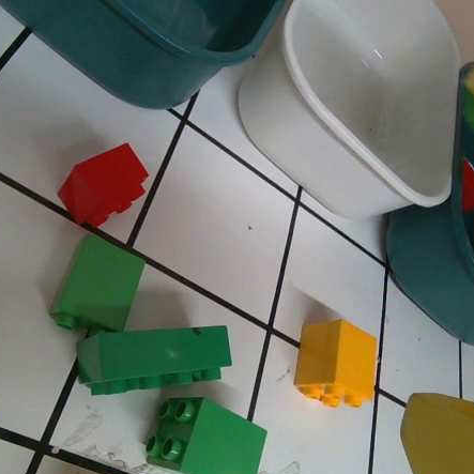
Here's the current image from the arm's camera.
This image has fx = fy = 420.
Q1. Would pushing the yellow lego at pixel 336,357 toward the green lego at pixel 201,441 send it rightward in this image?
A1. No.

Q2. If the arm picks up objects in order from the left of the image to the right, which does it grab first, the green lego at pixel 201,441 or the yellow lego at pixel 336,357?
A2. The green lego.

Q3. A horizontal line sweeps up the photo from the bottom edge. Which of the green lego at pixel 201,441 or the green brick at pixel 146,358 does it touch first?
A3. The green lego.

